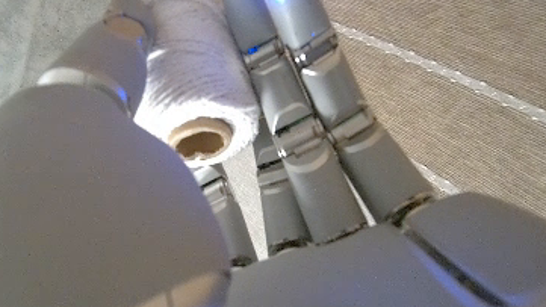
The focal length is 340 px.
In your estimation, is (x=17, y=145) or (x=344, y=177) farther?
(x=344, y=177)

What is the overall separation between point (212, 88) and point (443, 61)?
428 mm

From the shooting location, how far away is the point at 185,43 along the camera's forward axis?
116mm

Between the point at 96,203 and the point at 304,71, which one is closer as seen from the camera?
the point at 96,203

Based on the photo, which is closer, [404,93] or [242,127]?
[242,127]

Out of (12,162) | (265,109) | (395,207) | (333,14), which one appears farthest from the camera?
(333,14)

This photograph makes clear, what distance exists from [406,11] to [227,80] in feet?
1.48

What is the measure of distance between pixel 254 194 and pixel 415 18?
334mm

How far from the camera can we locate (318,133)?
4.57 inches

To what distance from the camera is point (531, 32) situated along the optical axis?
420mm

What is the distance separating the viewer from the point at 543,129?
0.40m

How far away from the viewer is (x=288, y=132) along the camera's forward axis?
0.384ft

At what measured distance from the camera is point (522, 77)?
41.8 cm

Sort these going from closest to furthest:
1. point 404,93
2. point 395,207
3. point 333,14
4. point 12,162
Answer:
1. point 12,162
2. point 395,207
3. point 404,93
4. point 333,14

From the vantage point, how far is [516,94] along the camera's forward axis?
41.8cm

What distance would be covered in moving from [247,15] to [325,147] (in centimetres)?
5.3

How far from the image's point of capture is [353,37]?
0.53 meters

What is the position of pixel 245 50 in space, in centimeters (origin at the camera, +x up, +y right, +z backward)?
(3.4, -1.1, -12.3)

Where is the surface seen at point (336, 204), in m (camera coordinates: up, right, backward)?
(-0.015, 0.019, -0.107)

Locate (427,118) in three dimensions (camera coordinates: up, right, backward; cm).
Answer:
(4.0, 19.1, -46.2)

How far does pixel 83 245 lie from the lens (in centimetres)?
4.5

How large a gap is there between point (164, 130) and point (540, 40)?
0.46 m
